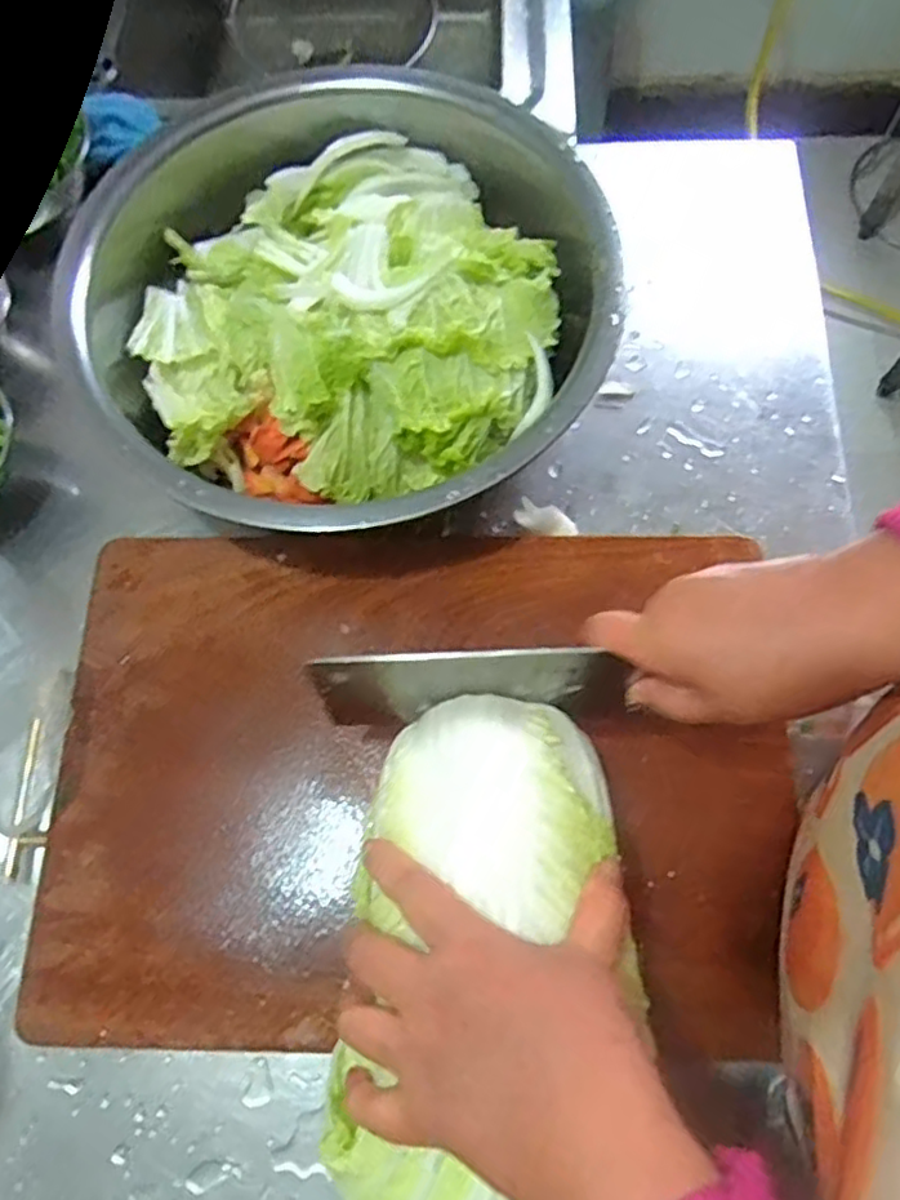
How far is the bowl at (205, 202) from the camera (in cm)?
55.7
